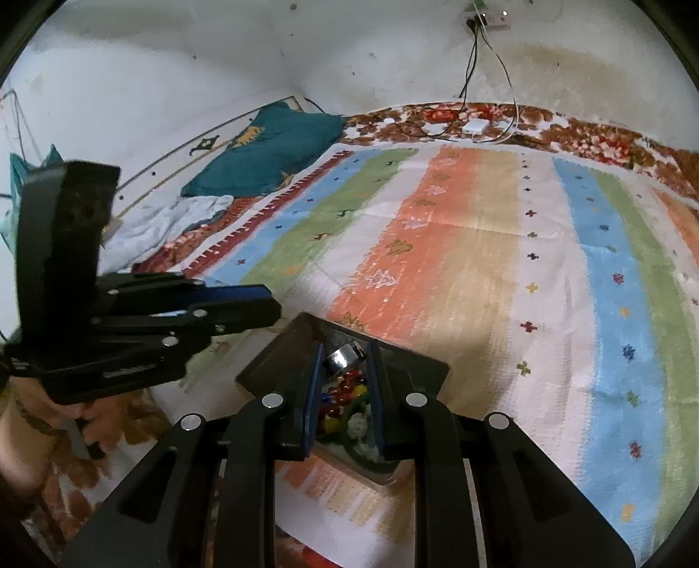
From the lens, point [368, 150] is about 76.6 cm away.
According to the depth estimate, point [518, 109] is 65.3 cm from the camera.
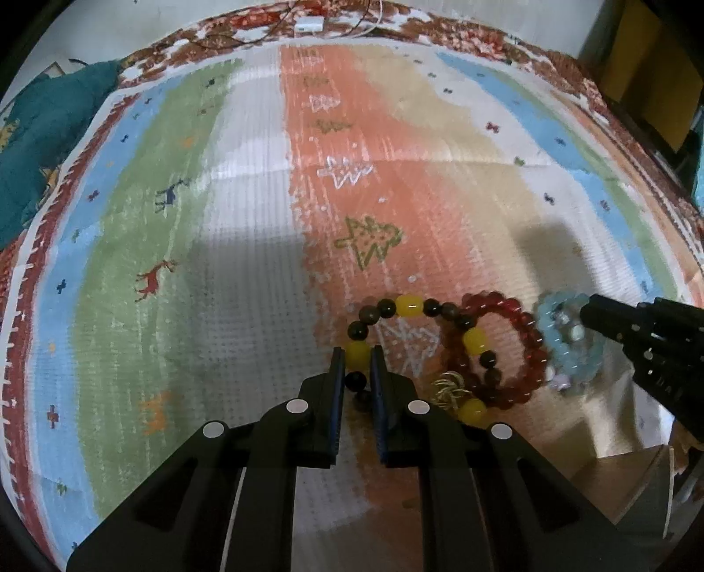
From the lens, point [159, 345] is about 12.2 cm away.
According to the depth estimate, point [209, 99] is 24.3 cm from the camera.
